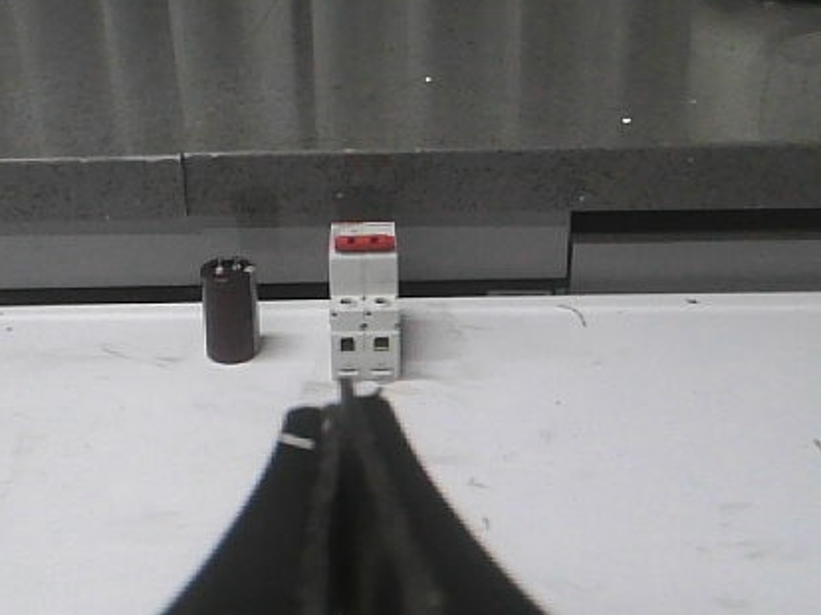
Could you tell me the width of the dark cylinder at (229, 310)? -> approximately 1.1 inches
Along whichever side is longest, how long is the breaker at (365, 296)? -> approximately 3.2 inches
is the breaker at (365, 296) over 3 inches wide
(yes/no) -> no
